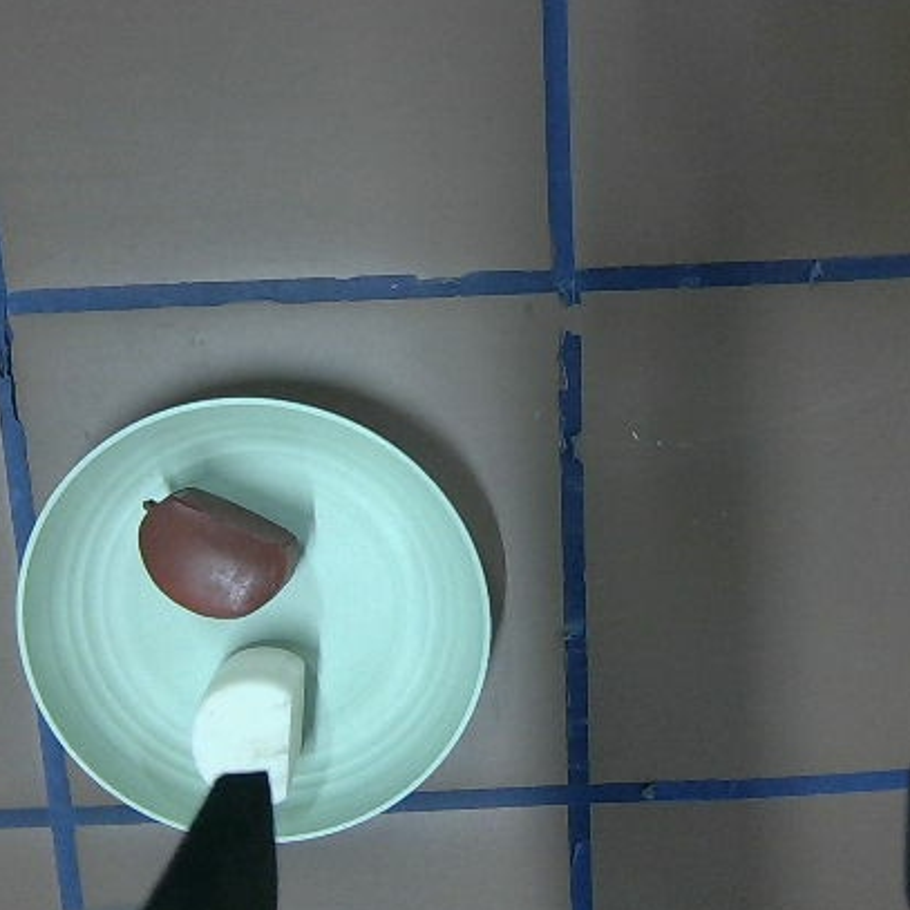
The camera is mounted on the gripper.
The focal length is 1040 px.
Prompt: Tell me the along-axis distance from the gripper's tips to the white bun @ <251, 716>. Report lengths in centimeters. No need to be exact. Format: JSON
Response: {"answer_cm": 26}

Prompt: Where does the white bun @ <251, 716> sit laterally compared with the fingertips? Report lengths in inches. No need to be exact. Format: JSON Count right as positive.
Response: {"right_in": -5}

